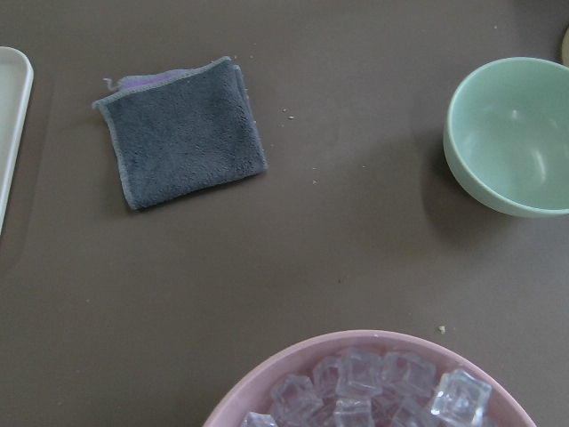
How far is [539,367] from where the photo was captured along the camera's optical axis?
0.311m

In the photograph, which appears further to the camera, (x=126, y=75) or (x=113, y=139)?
(x=126, y=75)

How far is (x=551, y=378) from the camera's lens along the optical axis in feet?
1.011

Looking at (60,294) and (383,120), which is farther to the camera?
(383,120)

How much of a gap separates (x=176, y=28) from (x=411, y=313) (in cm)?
35.3

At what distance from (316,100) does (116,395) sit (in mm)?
300

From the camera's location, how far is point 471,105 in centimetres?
34.2

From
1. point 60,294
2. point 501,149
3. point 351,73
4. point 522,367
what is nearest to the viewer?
point 522,367

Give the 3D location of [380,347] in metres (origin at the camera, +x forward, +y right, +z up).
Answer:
(0.231, 0.054, -0.076)

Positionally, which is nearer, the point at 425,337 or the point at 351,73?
the point at 425,337

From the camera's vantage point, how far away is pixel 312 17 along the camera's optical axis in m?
0.421

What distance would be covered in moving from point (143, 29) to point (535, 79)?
0.368 meters

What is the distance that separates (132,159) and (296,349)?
0.228 metres

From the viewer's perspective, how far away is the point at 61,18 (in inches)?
16.72

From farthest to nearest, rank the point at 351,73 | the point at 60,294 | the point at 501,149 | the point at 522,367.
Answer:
the point at 351,73, the point at 501,149, the point at 60,294, the point at 522,367

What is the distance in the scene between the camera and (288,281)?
0.334 metres

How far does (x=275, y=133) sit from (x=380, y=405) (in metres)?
0.239

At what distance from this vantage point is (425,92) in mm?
389

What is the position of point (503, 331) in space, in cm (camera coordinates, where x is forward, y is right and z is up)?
(32.0, 17.0, -9.3)

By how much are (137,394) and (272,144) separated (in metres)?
0.231

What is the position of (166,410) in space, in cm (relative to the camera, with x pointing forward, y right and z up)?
(30.3, -8.8, -14.7)

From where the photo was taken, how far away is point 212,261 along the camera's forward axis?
34.0cm

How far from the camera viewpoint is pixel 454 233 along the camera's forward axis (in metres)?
0.345
